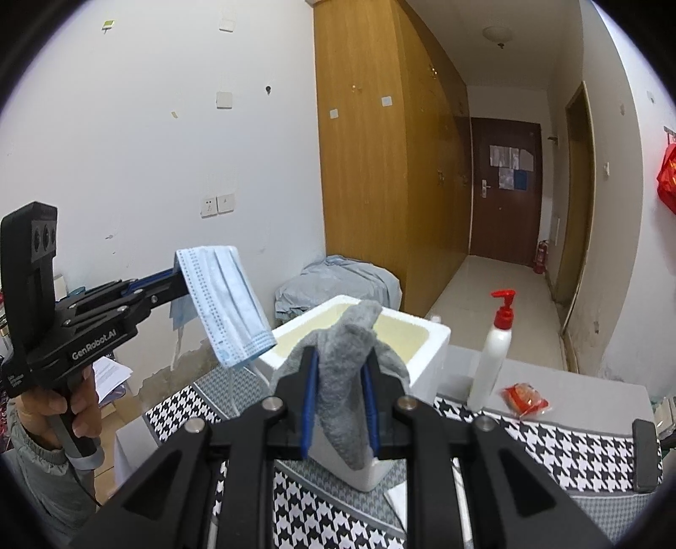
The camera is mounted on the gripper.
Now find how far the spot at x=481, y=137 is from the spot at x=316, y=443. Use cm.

It's about 389 cm.

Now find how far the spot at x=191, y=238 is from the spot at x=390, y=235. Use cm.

It's about 105 cm.

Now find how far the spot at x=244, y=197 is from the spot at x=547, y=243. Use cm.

It's about 358 cm.

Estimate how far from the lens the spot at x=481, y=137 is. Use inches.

It's about 107 in away.

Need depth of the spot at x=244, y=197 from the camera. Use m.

Looks like 1.16 m.

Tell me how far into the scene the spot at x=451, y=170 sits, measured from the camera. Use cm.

About 204 cm from the camera.

